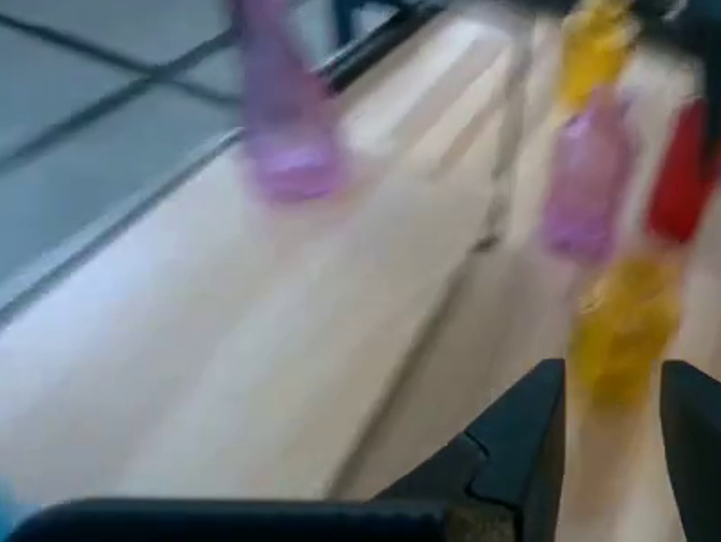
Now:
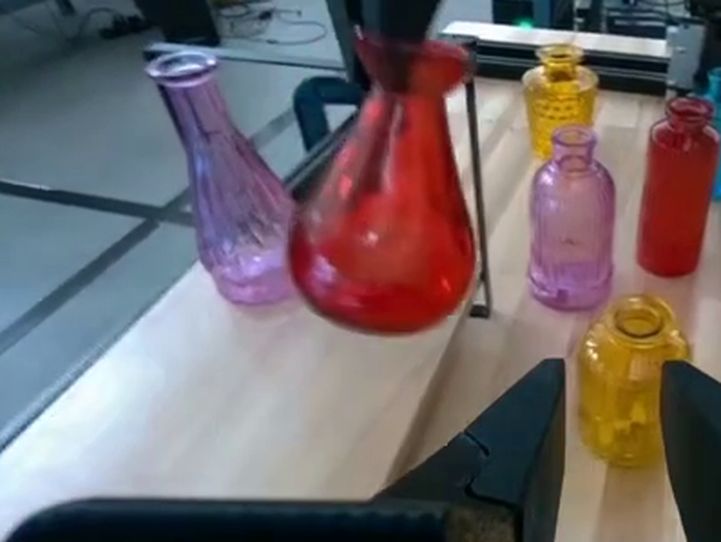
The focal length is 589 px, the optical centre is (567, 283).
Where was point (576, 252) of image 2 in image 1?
[587, 207]
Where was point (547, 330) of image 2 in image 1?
[548, 271]
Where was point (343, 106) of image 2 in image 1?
[381, 5]
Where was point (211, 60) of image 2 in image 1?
out of view
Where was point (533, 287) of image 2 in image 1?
[540, 230]
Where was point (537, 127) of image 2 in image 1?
[568, 71]
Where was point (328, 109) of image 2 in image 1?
[366, 7]
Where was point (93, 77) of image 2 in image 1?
out of view
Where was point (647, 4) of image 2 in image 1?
out of view
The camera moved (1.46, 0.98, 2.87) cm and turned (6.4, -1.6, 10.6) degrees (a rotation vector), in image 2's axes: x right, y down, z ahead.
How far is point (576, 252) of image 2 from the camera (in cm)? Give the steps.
Match in image 1: (587, 207)
Lens distortion: small
With the camera's turn undone = (587, 207) rotated by (-6.4, 1.6, -10.6) degrees = (595, 269)
Parallax in x = 595 - 576 = 19 px
Pixels from centre = 595 - 567 = 28 px
Depth = (focal length × move right - pixels from centre × move ahead) / parallax = (589 × 1.46 - 28 × 2.87) / 19 = (859.94 - 80.36) / 19 = 779.58 / 19 = 41.0 cm
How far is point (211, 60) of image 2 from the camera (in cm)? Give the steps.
Match in image 1: out of view, so can't triangulate
Estimated depth ≈ 30.9 cm
